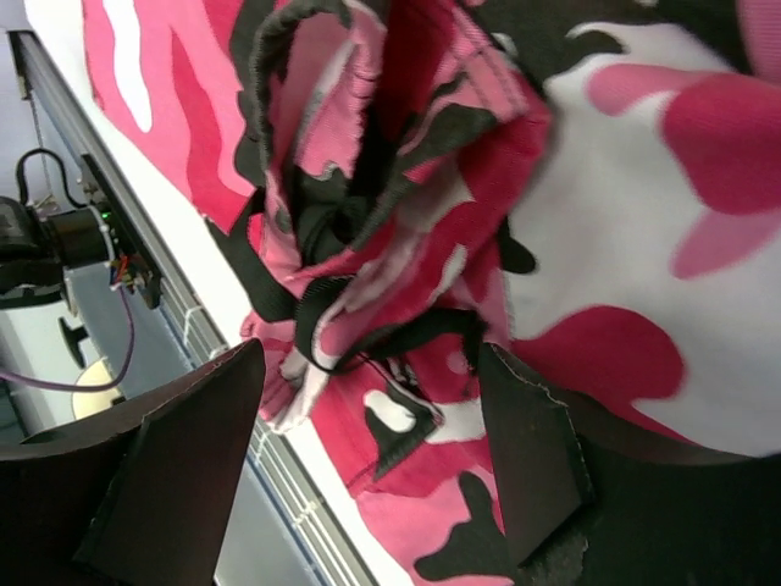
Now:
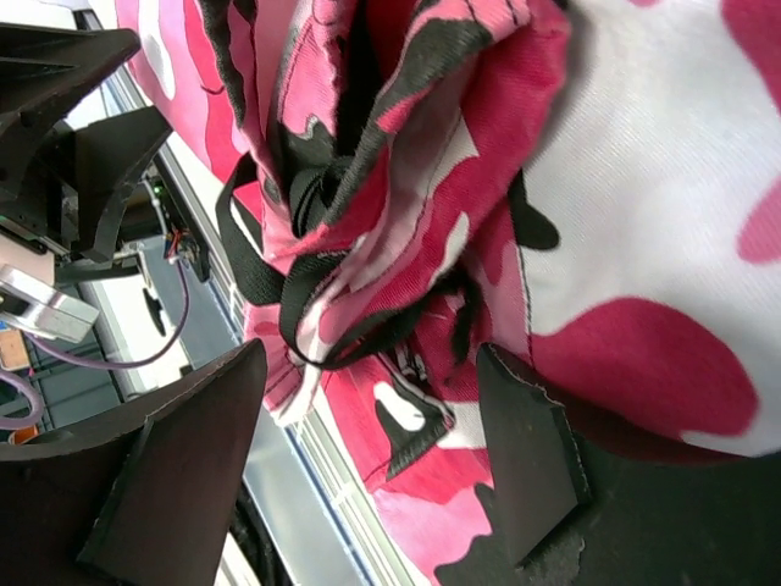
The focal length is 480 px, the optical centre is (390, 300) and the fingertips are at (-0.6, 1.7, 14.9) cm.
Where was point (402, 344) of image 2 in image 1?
[395, 356]
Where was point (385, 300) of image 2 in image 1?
[388, 316]
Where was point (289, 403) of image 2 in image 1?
[285, 413]
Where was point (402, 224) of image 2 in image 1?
[400, 253]
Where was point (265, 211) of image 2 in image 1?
[266, 240]
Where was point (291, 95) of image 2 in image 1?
[311, 145]
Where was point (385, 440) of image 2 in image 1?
[372, 443]
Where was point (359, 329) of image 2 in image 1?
[365, 341]
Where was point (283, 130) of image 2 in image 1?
[299, 171]
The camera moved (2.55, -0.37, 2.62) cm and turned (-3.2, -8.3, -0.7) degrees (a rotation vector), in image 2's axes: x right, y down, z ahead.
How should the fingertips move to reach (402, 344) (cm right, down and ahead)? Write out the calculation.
Same point in image 1: (395, 356)
Lens distortion: small
Without the rotation = (395, 356) rotated by (3.2, 8.3, 0.7) degrees = (464, 330)
Disparity in x = 464 - 402 = 62 px
Pixels from centre = 464 - 390 = 74 px
Depth = (focal length * move right - pixels from centre * move ahead) / disparity = (480 * 2.55 - 74 * 2.62) / 62 = (1224 - 193.88) / 62 = 1030.12 / 62 = 16.6 cm
Right of the camera = (x - centre x) * depth / focal length = (402 - 390) * 16.6 / 480 = 0.4 cm
Down from the camera = (y - centre y) * depth / focal length = (344 - 300) * 16.6 / 480 = 1.5 cm
From the fingertips = (right, down, depth) - fingertips = (0.4, 1.5, 16.6) - (-0.6, 1.7, 14.9) = (1.0, -0.2, 1.7) cm
Between the fingers? maybe
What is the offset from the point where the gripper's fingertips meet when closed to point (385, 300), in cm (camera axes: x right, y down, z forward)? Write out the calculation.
Same point in image 1: (388, 316)
Lens distortion: small
Without the rotation = (388, 316) rotated by (3.2, 8.3, 0.7) degrees = (458, 290)
Disparity in x = 458 - 385 = 73 px
Pixels from centre = 458 - 390 = 68 px
Depth = (focal length * move right - pixels from centre * move ahead) / disparity = (480 * 2.55 - 68 * 2.62) / 73 = (1224 - 178.16) / 73 = 1045.84 / 73 = 14.3 cm
Right of the camera = (x - centre x) * depth / focal length = (385 - 390) * 14.3 / 480 = -0.1 cm
Down from the camera = (y - centre y) * depth / focal length = (300 - 300) * 14.3 / 480 = 0.0 cm
From the fingertips = (right, down, depth) - fingertips = (-0.1, 0.0, 14.3) - (-0.6, 1.7, 14.9) = (0.5, -1.7, -0.6) cm
Between the fingers? maybe
